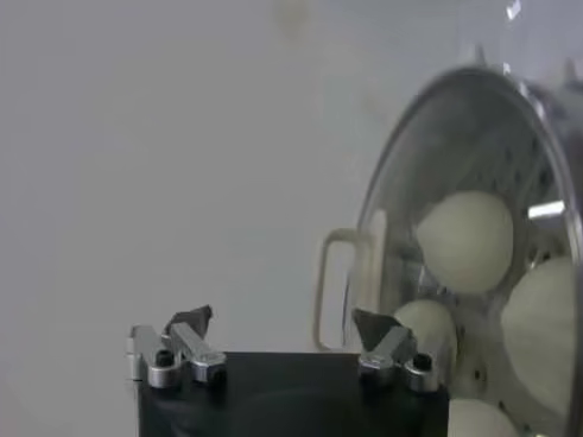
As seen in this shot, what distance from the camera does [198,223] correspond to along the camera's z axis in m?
0.611

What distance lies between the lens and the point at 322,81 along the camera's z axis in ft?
2.240

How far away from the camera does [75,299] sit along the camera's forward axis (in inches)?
22.13

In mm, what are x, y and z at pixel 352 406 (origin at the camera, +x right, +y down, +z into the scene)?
(20, 64, 133)

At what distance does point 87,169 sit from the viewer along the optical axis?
614 millimetres

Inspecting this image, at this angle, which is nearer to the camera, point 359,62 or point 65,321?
point 65,321

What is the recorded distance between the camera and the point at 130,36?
66.8 cm

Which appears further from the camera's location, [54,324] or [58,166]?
[58,166]

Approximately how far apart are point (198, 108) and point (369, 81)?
0.300 meters

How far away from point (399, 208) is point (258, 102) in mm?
385

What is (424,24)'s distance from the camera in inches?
28.62

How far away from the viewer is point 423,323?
32.7 cm

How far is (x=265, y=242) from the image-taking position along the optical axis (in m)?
0.613

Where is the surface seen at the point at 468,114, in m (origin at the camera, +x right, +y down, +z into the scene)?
(0.132, -0.078, 0.300)

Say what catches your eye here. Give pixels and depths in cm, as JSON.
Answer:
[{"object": "cover", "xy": [420, 166], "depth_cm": 34.5}]

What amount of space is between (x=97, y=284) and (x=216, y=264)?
0.183 metres

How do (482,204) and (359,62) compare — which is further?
(359,62)

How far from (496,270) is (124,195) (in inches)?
20.85
